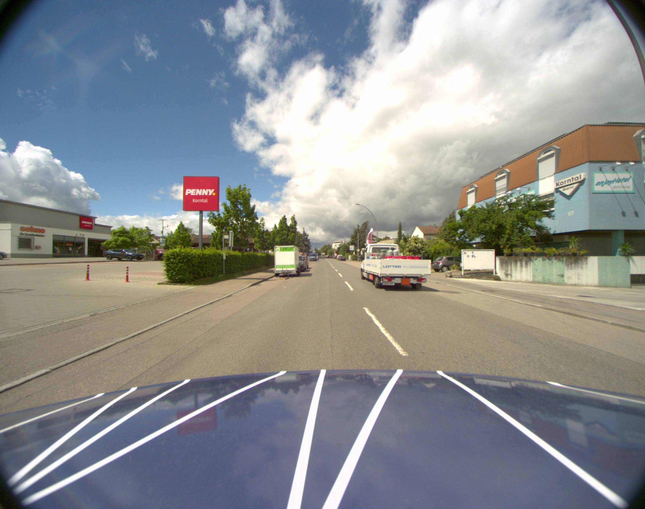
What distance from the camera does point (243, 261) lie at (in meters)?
18.7

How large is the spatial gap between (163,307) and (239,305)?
2376mm

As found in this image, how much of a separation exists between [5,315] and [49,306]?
3.18 feet

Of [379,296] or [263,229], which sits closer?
[379,296]

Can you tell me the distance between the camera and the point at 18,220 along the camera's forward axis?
31.0 m

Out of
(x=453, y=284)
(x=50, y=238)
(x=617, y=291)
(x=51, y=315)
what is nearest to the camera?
(x=51, y=315)

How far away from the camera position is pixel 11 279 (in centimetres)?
1153

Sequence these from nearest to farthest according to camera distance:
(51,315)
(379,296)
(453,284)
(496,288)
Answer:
(51,315), (379,296), (496,288), (453,284)

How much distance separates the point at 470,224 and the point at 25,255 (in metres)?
50.6

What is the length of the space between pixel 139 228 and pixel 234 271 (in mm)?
56286

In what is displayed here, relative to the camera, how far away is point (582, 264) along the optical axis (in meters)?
16.1

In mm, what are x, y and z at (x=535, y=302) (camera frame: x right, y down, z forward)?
(7808, 1659, 8338)

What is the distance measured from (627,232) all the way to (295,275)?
2489cm

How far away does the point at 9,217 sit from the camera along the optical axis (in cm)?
3015

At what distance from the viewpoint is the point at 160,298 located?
8.58 m

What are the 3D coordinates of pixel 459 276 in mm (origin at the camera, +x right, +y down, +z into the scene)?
(9783, 1396, 16310)

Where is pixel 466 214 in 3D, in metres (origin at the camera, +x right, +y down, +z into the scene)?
(15.08, -4.49, 23.92)

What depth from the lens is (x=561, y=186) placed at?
58.2 feet

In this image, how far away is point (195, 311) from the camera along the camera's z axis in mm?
7074

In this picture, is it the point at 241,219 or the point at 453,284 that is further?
the point at 241,219

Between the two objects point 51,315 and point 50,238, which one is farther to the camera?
point 50,238

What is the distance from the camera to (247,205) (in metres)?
19.0

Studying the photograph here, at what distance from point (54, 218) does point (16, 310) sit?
147 ft
